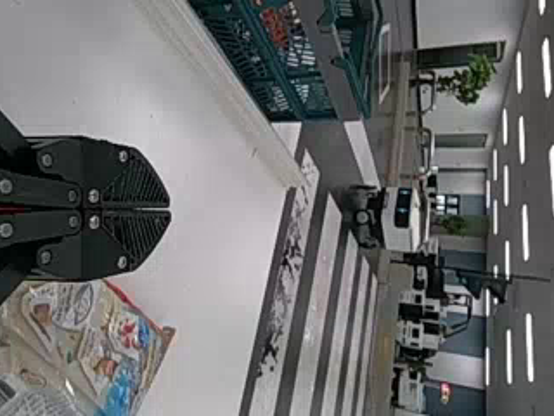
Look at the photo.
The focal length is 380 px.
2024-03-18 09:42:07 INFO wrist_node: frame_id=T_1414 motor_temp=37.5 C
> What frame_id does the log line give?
T_1414
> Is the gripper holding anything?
No, its jaws are closed and nothing can be seen between them.
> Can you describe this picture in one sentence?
A sideways view from a black gripper shows a white table with a colorful printed plastic package and a teal plastic crate, with robots and equipment in a large indoor space with rows of ceiling lights beyond.
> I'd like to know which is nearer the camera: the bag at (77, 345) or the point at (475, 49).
The bag at (77, 345).
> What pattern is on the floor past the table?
It has dark and light stripes, like a pedestrian crossing.
